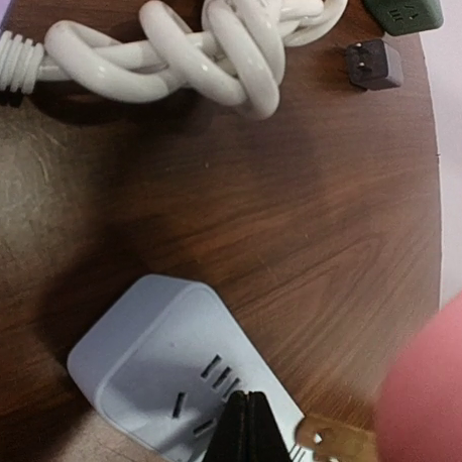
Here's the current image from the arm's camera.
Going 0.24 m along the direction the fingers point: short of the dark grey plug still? no
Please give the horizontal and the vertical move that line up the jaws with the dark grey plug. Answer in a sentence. It needs 0.079 m right and 0.101 m up.
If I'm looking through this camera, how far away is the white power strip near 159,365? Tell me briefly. Estimated at 0.075 m.
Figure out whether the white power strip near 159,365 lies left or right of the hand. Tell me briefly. Left.
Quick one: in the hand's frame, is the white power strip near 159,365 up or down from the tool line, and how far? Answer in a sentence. You need 0.026 m up.
